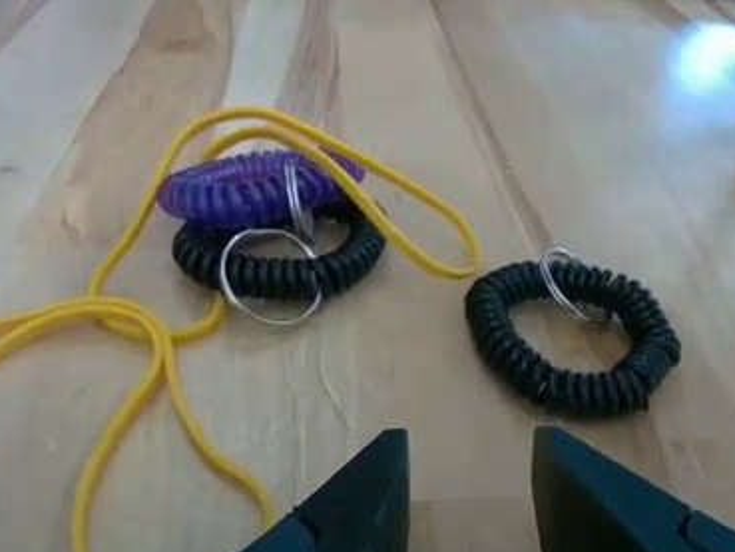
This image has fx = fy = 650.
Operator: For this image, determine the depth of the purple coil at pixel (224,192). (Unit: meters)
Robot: It's roughly 0.155 m from the lens.
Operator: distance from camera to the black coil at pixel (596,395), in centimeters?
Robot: 14.0 cm or so.
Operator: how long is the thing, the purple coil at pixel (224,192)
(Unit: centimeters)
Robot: I'd say 4.1 cm.
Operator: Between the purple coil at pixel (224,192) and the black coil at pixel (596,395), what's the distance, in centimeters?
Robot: Approximately 9.9 cm.
